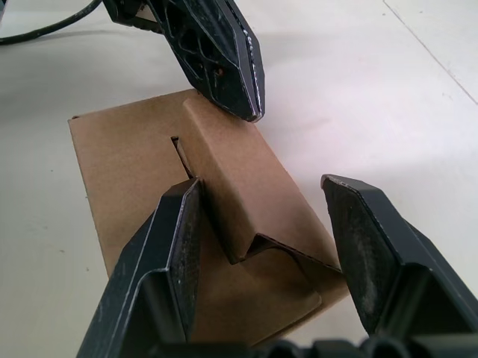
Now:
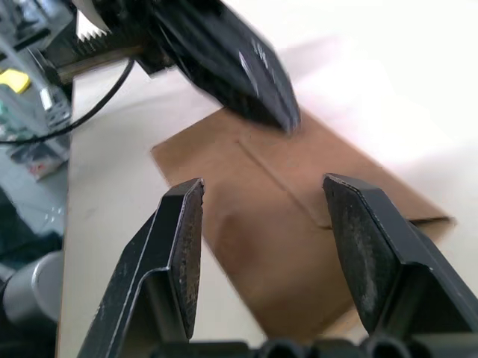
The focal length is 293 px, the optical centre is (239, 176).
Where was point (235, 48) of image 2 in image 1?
moved
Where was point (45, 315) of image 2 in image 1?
out of view
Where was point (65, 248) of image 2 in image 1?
out of view
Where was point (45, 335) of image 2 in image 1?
out of view
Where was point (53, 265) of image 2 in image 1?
out of view
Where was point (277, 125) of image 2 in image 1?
moved
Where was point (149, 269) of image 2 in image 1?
on the gripper
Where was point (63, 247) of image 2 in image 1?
out of view
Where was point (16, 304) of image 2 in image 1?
out of view
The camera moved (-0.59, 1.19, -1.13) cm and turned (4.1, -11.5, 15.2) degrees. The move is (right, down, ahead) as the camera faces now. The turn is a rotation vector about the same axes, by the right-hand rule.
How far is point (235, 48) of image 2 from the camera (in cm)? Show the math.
In image 1: it moved, so can't triangulate
Estimated depth ≈ 11.4 cm
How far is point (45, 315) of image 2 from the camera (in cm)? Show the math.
In image 1: out of view, so can't triangulate
Estimated depth ≈ 27.5 cm
